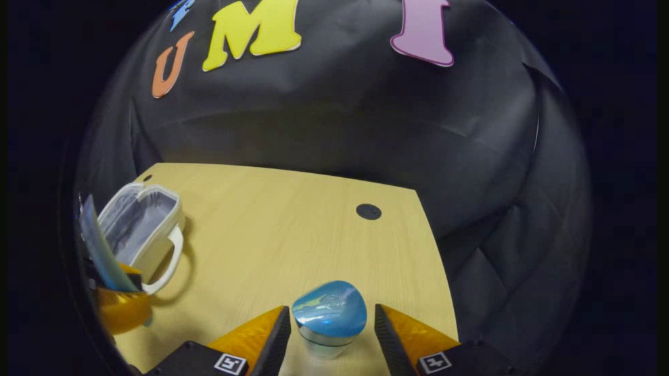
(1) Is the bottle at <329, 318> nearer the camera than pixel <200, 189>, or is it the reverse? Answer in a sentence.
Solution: From the camera's viewpoint, the closer of the bottle at <329, 318> and pixel <200, 189> is the bottle at <329, 318>.
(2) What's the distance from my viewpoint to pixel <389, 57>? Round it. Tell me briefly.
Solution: Pixel <389, 57> sits 38 cm from the camera.
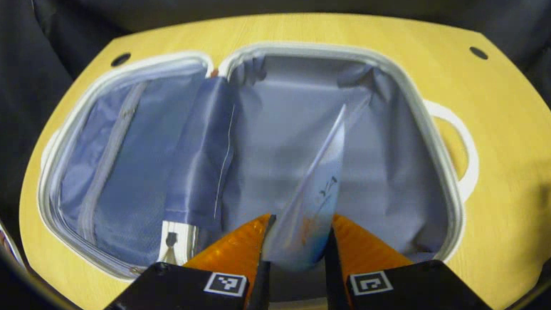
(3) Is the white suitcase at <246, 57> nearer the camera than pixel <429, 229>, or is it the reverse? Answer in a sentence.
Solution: From the camera's viewpoint, the closer of the white suitcase at <246, 57> and pixel <429, 229> is pixel <429, 229>.
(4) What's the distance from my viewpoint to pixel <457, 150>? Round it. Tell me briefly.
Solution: Pixel <457, 150> sits 21 cm from the camera.
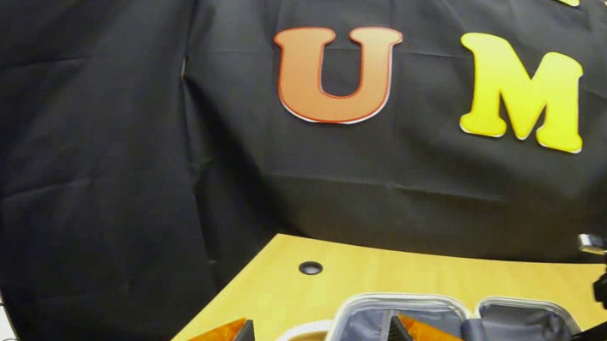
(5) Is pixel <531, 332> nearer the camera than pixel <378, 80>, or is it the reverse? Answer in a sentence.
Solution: From the camera's viewpoint, the closer of pixel <531, 332> and pixel <378, 80> is pixel <531, 332>.
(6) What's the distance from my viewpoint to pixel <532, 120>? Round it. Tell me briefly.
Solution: Pixel <532, 120> sits 46 cm from the camera.
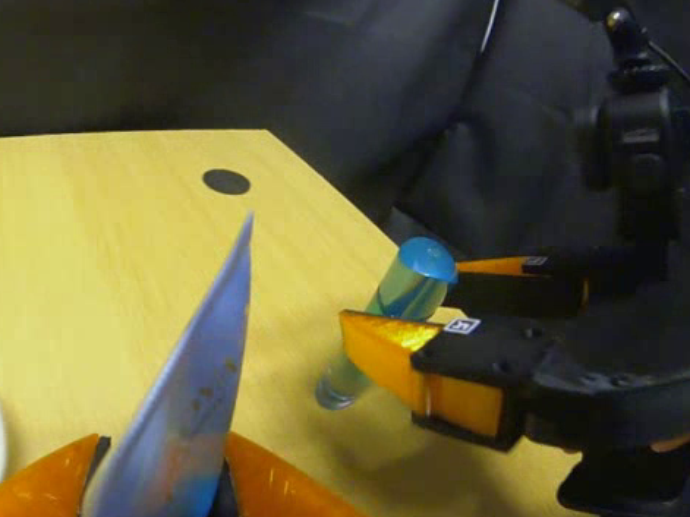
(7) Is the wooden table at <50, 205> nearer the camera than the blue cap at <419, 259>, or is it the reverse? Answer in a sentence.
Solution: From the camera's viewpoint, the closer of the wooden table at <50, 205> and the blue cap at <419, 259> is the blue cap.
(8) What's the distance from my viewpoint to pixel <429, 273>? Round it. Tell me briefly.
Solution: Pixel <429, 273> sits 23 cm from the camera.
